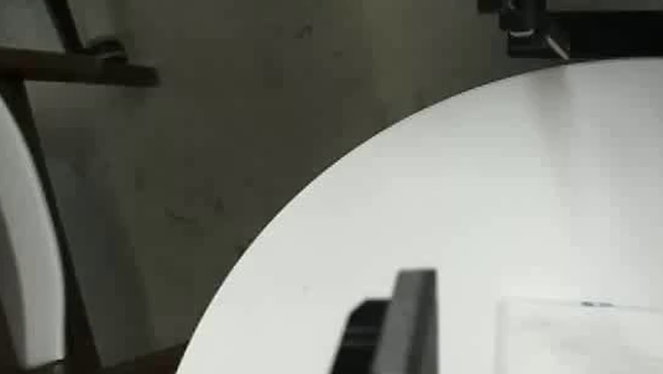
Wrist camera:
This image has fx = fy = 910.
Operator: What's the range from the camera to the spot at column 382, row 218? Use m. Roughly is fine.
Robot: roughly 0.78 m
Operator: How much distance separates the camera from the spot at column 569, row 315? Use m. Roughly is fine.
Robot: roughly 0.71 m
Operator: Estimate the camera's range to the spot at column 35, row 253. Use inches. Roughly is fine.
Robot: roughly 53 in
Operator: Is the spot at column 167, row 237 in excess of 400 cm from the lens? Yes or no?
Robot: no
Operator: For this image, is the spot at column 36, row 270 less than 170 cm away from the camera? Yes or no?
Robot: yes
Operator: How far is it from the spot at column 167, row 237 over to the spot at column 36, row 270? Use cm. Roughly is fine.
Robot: roughly 48 cm
